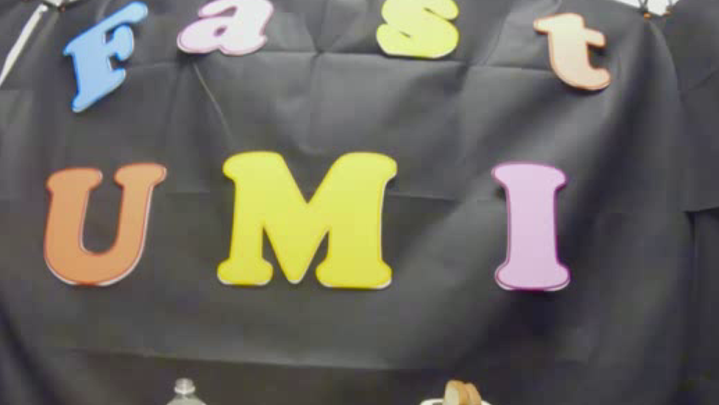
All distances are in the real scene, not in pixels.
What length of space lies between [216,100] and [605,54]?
0.998m

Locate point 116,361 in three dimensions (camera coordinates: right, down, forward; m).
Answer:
(-0.540, 0.344, 0.809)

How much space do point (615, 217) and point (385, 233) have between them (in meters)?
0.540

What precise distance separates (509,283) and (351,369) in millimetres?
382

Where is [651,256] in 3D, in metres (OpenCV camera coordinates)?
(0.672, 0.102, 0.879)

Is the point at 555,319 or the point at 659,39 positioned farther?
the point at 659,39

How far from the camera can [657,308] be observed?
0.836 meters

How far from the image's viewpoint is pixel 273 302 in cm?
86.0

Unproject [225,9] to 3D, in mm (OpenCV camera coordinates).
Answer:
(-359, -621, 1050)

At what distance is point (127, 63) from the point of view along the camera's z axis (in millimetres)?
1009

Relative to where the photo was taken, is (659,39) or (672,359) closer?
(672,359)

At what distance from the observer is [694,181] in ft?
2.908

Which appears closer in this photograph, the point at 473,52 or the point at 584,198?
the point at 584,198

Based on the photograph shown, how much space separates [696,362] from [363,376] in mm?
766

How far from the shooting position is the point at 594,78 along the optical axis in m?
1.019

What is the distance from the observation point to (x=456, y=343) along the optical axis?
83.9cm

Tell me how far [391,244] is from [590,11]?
100.7 centimetres

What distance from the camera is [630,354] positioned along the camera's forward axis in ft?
2.678

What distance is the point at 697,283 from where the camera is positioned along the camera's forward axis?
820 mm

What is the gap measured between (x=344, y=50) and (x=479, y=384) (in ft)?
3.014

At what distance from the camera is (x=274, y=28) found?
104.0 cm
